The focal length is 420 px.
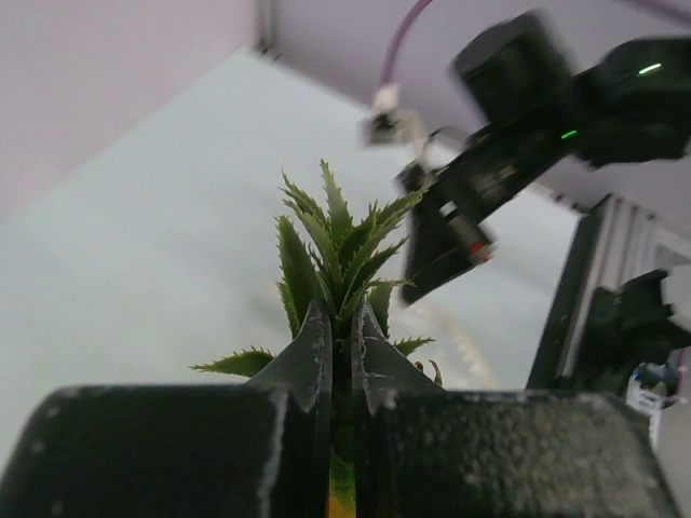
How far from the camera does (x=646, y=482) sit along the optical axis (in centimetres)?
2.9

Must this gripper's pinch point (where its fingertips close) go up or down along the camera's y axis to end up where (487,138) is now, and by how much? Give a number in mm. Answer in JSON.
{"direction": "up", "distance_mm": 115}

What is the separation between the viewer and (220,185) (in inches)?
25.06

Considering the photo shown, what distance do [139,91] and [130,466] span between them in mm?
746

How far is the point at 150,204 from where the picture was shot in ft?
1.970

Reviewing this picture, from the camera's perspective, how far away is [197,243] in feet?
1.887

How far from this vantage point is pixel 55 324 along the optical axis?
489mm

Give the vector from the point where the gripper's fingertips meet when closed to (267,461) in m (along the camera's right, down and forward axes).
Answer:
(-0.005, -0.001, -0.116)

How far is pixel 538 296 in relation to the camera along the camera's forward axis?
2.011 feet

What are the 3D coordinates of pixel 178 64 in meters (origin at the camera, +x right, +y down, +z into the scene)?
(-0.283, -0.323, 0.700)

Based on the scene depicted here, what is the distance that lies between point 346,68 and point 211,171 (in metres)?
0.356

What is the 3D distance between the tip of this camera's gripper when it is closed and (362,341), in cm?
4.6

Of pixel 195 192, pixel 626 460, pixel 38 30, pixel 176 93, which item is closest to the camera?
pixel 626 460

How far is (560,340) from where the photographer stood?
0.591 metres

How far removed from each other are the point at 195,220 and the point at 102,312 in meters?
0.172

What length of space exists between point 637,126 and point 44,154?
667 mm

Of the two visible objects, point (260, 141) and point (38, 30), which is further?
point (260, 141)

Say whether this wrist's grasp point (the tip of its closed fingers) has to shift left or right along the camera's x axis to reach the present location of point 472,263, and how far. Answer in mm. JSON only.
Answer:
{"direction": "right", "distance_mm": 112}

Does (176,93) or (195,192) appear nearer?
(195,192)

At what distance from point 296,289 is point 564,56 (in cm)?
27.3

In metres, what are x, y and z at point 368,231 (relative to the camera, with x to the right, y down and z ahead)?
(0.007, -0.009, 0.146)

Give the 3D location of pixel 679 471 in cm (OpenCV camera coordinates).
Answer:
(40.5, 26.2, 49.9)

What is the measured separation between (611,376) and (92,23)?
81.2 cm

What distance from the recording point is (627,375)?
53.3 cm

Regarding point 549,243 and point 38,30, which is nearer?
point 38,30

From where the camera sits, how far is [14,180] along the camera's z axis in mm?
537

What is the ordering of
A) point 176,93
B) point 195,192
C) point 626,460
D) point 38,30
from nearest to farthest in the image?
point 626,460 < point 38,30 < point 195,192 < point 176,93
